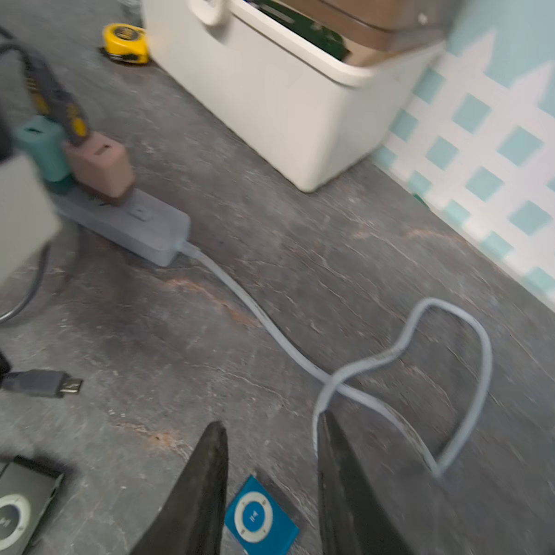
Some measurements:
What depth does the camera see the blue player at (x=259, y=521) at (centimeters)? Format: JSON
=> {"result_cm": 18}
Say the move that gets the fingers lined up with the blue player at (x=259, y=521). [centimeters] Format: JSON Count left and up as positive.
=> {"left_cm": 0, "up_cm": -12}
